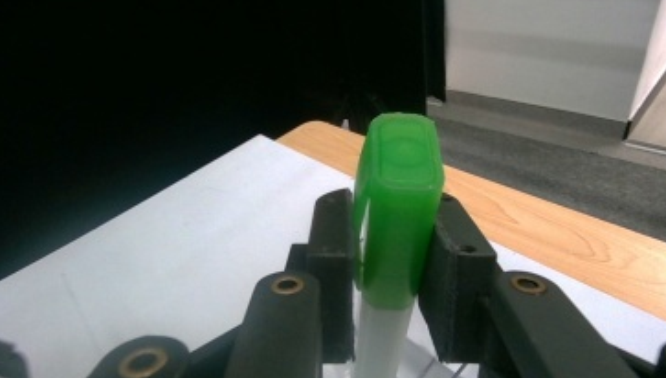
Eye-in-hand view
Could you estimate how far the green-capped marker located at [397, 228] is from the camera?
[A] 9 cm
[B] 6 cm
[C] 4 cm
[A] 9 cm

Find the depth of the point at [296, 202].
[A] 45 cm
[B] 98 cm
[A] 45 cm

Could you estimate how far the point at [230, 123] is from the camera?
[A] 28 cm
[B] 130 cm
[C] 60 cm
[B] 130 cm

